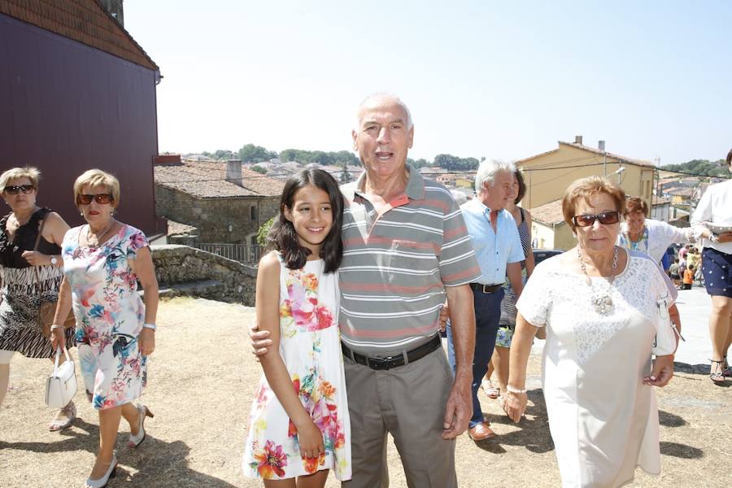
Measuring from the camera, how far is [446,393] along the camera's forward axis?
2334mm

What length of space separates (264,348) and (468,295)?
91 centimetres

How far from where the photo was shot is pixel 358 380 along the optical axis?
91.7 inches

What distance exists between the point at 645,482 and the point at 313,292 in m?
2.38

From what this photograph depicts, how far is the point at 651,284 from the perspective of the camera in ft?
7.66

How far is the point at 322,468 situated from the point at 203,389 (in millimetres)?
2731

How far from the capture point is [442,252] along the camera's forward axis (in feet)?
7.48

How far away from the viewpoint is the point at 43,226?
3793 millimetres

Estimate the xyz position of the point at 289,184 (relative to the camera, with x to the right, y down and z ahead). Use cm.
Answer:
(-32, -25, 220)

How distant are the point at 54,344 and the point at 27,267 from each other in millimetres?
679

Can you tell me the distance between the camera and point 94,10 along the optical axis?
42.1 feet

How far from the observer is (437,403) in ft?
7.56

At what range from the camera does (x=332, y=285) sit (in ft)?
7.30

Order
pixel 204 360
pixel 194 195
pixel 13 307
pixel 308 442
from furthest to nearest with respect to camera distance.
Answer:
pixel 194 195 > pixel 204 360 > pixel 13 307 > pixel 308 442

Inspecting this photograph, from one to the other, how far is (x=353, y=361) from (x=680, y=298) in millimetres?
7870

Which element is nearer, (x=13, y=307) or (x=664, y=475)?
(x=664, y=475)

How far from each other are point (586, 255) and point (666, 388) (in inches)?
109

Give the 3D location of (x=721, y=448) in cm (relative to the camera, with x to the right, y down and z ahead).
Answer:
(231, 133, 344)

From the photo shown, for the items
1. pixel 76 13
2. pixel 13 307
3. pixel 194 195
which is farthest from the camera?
pixel 194 195

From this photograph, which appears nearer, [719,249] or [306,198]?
[306,198]

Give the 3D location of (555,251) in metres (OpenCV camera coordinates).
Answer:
(4.29, 0.18, 12.00)

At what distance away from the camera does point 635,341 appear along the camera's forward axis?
89.0 inches

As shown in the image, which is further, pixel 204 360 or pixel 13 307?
pixel 204 360
